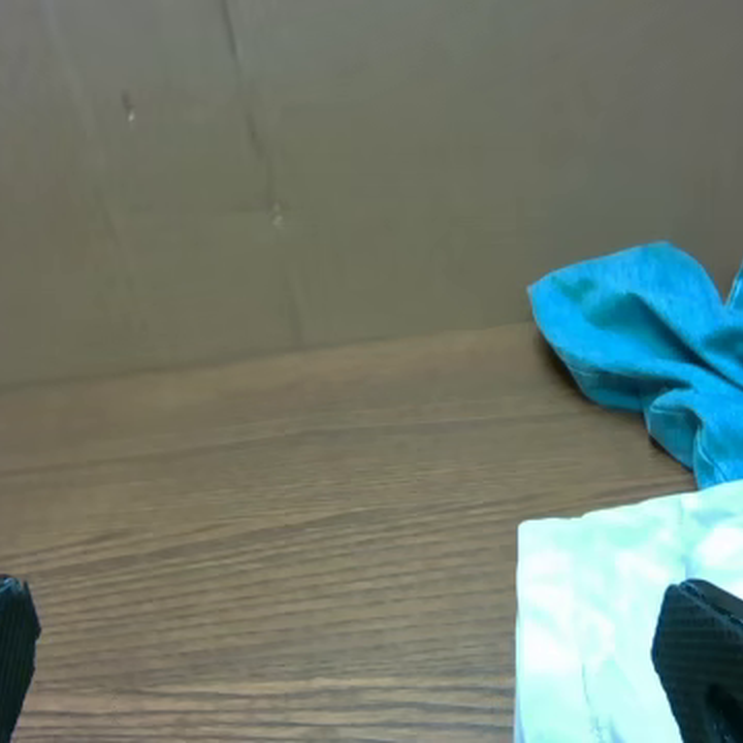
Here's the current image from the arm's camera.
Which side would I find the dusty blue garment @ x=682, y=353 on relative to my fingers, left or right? right
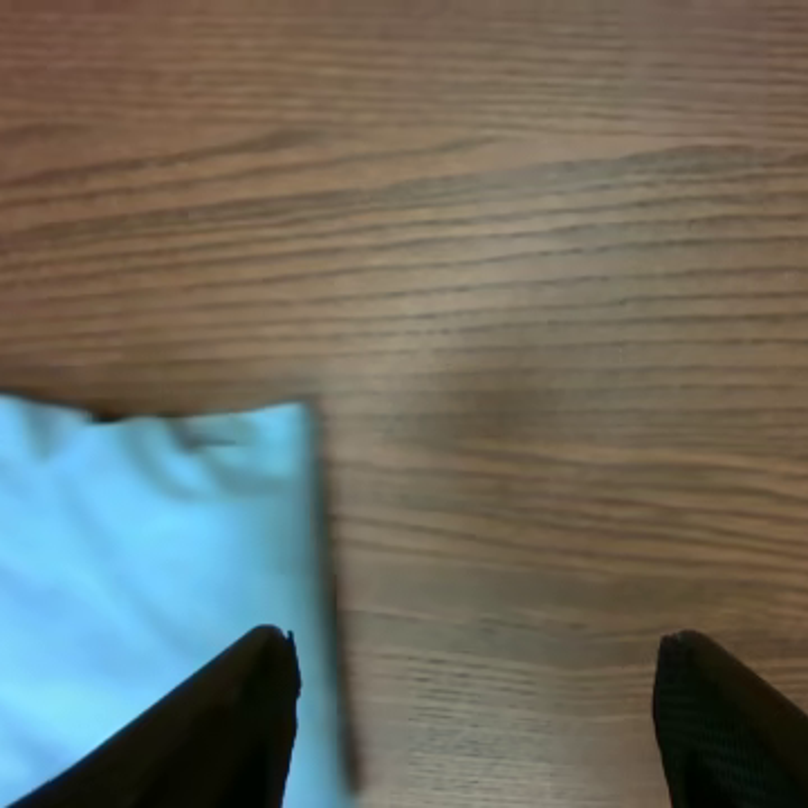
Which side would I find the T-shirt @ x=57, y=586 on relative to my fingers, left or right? left
